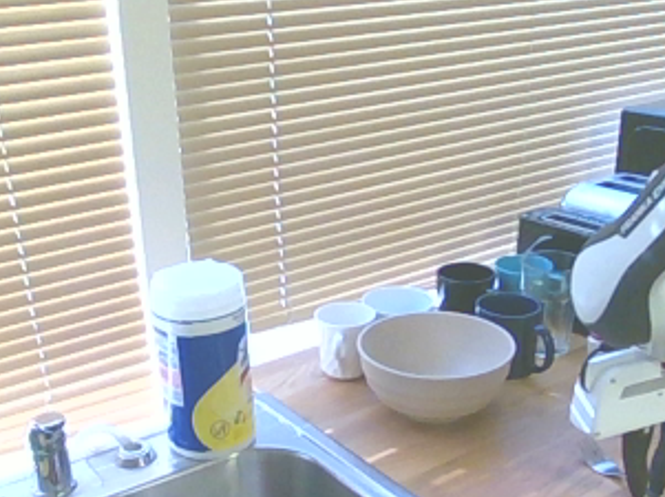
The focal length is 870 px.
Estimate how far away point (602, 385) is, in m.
0.802
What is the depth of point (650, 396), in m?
0.828
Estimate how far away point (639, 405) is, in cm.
82.7
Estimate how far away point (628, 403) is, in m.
0.821
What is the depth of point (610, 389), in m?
0.806
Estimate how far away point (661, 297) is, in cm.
66.7
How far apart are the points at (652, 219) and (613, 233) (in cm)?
5.1
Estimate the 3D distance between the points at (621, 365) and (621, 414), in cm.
5.2
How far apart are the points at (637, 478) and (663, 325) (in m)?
0.256
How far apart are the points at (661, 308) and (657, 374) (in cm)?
17.3
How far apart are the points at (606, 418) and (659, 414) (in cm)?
6.5
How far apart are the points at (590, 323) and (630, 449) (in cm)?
23.3
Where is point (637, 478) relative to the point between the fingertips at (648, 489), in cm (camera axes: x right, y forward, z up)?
-2.4, -2.8, 1.6
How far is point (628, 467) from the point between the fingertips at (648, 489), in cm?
4.5
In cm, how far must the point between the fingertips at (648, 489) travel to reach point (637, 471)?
4.8
